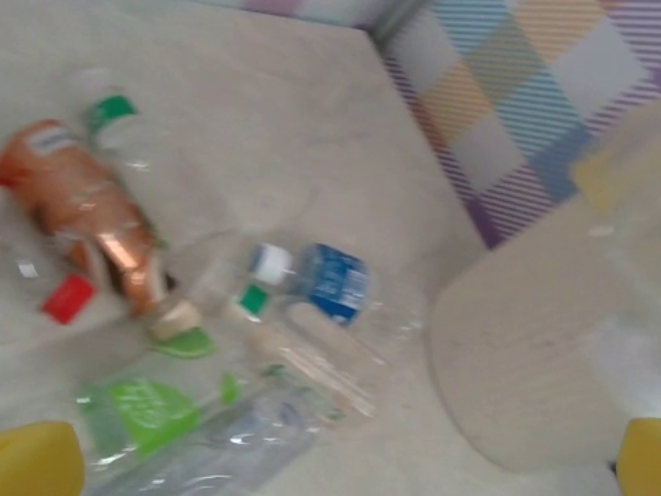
Camera distance of the spot at (523, 193)?
approx. 72.7 cm
Camera distance of the spot at (236, 116)?
approx. 53.7 cm
Camera distance of the spot at (577, 327)?
approx. 40.5 cm
Camera distance of the spot at (471, 473)?
approx. 49.5 cm
Camera distance of the spot at (396, 30)?
approx. 80.2 cm
Camera distance of the spot at (307, 92)?
approx. 62.8 cm
